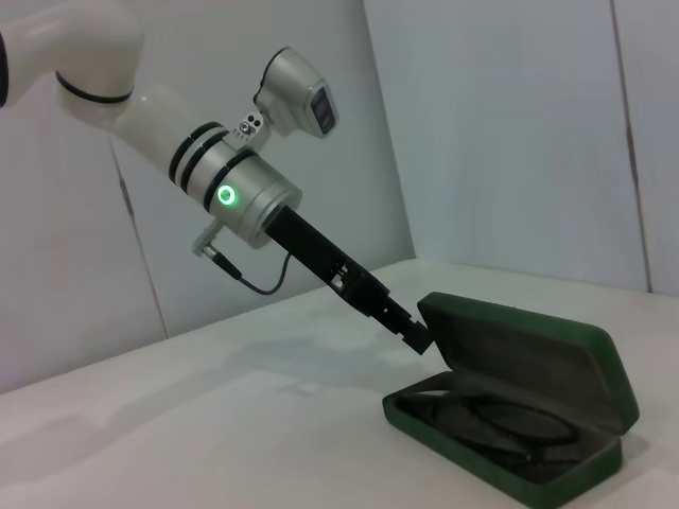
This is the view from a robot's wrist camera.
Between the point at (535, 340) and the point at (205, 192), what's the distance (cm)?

23.9 centimeters

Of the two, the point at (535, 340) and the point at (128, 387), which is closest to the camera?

the point at (535, 340)

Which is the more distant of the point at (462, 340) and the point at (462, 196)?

the point at (462, 196)

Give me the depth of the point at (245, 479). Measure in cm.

44.0 centimeters

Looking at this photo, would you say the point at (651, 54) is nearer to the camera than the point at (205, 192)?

nope

